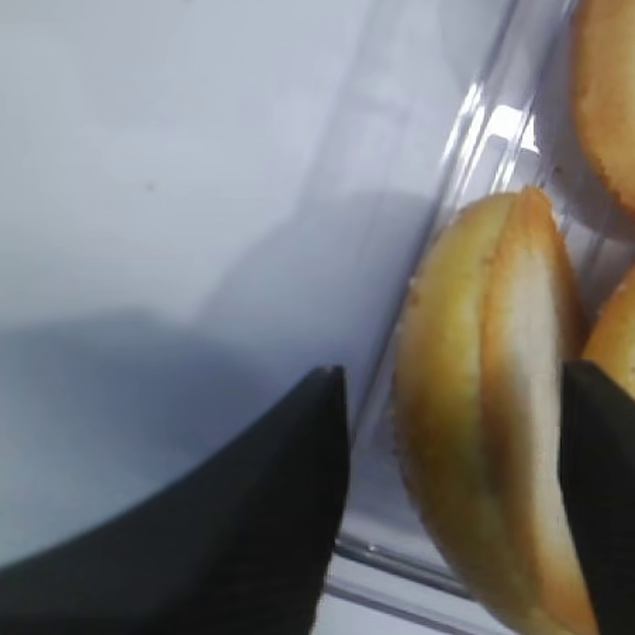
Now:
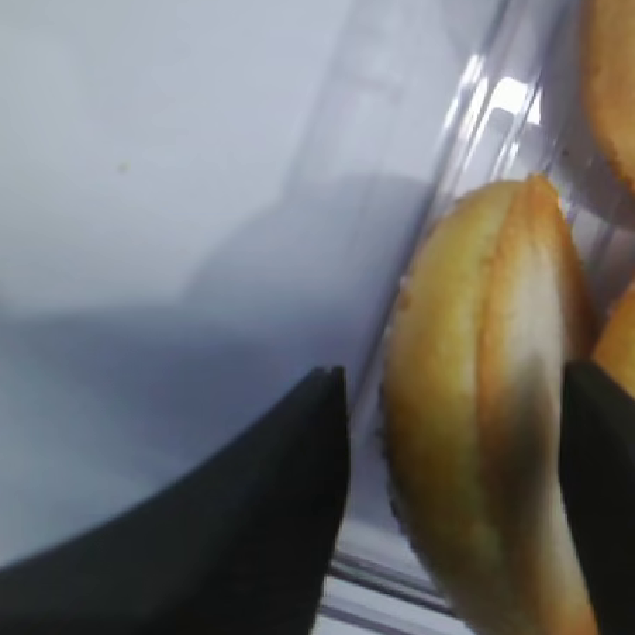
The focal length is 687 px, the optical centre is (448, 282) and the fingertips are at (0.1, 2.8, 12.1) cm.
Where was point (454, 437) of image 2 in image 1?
[460, 415]
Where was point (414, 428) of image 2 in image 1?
[425, 408]
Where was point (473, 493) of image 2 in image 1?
[477, 462]
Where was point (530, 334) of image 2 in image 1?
[527, 327]
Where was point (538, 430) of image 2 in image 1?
[536, 413]
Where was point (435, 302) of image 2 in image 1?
[443, 296]
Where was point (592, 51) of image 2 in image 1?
[580, 75]
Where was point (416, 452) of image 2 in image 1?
[426, 428]
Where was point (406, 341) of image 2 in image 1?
[417, 331]
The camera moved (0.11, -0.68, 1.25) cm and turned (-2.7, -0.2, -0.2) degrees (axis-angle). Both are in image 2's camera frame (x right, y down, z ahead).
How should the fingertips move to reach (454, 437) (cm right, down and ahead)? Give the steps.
Match in image 1: (460, 415)
Lens distortion: small
Without the rotation = (460, 415) rotated by (2.7, 0.2, 0.2) degrees = (462, 382)
Shift in y = 382 - 437 = -55 px
Pixels from centre = 382 - 282 = 100 px
Depth = (focal length · move down - pixels from centre · move ahead) / shift = (687 · (-0.68) - 100 · 1.25) / (-55) = (-467.16 - 125) / (-55) = -592.16 / (-55) = 10.8 cm
Right of the camera = (x - centre x) · depth / focal length = (454 - 448) · 10.8 / 687 = 0.1 cm
Down from the camera = (y - centre y) · depth / focal length = (437 - 282) · 10.8 / 687 = 2.4 cm
From the fingertips = (right, down, depth) - fingertips = (0.1, 2.4, 10.8) - (0.1, 2.8, 12.1) = (0.0, -0.4, -1.3) cm
If I closed now, would that point be between the fingertips? yes
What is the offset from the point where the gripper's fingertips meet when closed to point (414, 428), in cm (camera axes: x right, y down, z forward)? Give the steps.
Match in image 1: (425, 408)
Lens distortion: small
Without the rotation = (425, 408) rotated by (2.7, 0.2, 0.2) degrees = (427, 375)
Shift in y = 375 - 428 = -53 px
Pixels from centre = 375 - 282 = 93 px
Depth = (focal length · move down - pixels from centre · move ahead) / shift = (687 · (-0.68) - 93 · 1.25) / (-53) = (-467.16 - 116.25) / (-53) = -583.41 / (-53) = 11.0 cm
Right of the camera = (x - centre x) · depth / focal length = (414 - 448) · 11.0 / 687 = -0.5 cm
Down from the camera = (y - centre y) · depth / focal length = (428 - 282) · 11.0 / 687 = 2.3 cm
From the fingertips = (right, down, depth) - fingertips = (-0.5, 2.3, 11.0) - (0.1, 2.8, 12.1) = (-0.6, -0.5, -1.1) cm
If I closed now, would that point be between the fingertips? yes
